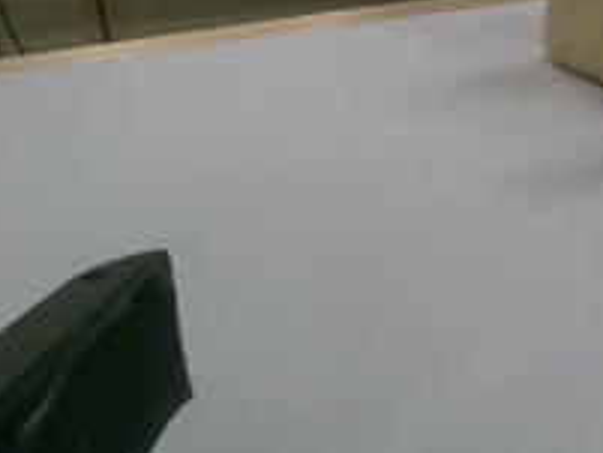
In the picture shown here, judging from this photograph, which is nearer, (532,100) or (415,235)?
(415,235)

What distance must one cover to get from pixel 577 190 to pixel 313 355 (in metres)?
0.16

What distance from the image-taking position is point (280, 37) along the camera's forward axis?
0.48 m

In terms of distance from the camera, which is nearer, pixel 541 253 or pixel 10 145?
pixel 541 253

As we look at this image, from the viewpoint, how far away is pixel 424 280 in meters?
0.24

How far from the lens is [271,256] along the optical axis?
260 mm

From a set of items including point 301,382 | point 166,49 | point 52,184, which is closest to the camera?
point 301,382

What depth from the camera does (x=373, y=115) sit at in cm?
36.5

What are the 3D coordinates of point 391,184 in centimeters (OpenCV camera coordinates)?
(4.2, -2.0, 30.2)

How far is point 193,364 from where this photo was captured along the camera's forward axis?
214 millimetres

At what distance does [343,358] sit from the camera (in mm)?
212

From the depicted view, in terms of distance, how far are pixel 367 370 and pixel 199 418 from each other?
0.171 ft

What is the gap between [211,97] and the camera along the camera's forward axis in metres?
0.39

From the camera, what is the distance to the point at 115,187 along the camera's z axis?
12.06 inches

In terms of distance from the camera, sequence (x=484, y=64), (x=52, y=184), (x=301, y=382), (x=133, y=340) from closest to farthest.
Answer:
(x=133, y=340), (x=301, y=382), (x=52, y=184), (x=484, y=64)

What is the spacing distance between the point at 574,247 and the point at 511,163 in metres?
0.07

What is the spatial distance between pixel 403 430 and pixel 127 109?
0.837 feet

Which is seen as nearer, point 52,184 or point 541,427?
point 541,427

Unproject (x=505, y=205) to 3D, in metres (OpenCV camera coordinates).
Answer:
(0.092, -0.010, 0.284)

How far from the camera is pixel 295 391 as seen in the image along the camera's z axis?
0.20 metres

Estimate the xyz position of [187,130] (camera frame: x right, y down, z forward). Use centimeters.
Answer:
(-5.7, -5.0, 35.3)

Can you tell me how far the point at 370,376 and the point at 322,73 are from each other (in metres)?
0.26

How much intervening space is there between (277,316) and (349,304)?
26 millimetres
